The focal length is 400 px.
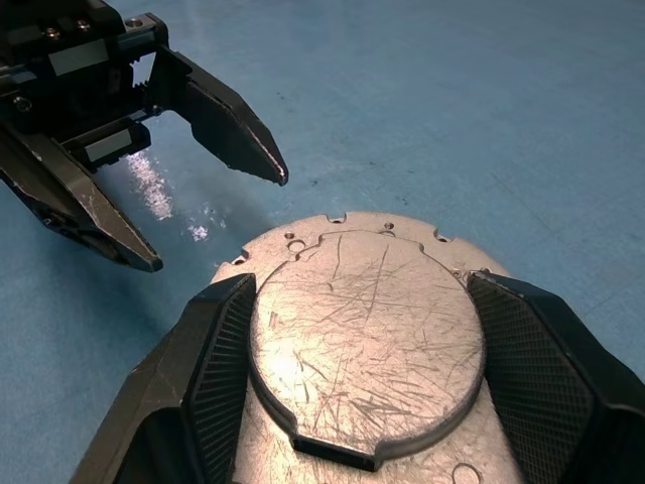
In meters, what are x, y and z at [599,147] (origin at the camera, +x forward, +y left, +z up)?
(0.216, -0.156, 0.050)

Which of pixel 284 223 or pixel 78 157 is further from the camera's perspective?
pixel 284 223

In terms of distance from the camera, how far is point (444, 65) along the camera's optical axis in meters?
0.29

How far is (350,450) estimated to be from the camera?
7.2 centimetres

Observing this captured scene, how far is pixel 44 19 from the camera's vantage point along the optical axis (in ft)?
0.42

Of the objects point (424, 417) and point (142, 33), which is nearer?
point (424, 417)

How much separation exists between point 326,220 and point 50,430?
0.364ft

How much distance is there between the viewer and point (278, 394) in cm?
8.0

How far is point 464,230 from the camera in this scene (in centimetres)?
17.8

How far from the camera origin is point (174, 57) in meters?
0.16

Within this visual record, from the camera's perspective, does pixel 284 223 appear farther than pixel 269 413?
Yes

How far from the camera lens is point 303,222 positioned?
0.401 ft

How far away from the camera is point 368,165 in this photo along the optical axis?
211 mm

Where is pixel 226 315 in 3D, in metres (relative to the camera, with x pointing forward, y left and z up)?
(0.081, 0.018, -0.015)

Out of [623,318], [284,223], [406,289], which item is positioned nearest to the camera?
[406,289]

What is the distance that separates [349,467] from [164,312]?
0.11 meters

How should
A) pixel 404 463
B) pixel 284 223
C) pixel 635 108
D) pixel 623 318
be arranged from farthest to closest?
pixel 635 108 → pixel 284 223 → pixel 623 318 → pixel 404 463

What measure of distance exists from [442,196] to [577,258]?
0.206ft

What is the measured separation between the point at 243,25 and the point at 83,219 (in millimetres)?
303

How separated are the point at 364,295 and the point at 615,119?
23.3 centimetres

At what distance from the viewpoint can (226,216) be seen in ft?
0.63

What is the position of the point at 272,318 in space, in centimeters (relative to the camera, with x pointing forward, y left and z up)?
(9.4, 1.0, -1.9)

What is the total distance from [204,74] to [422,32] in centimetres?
24.2
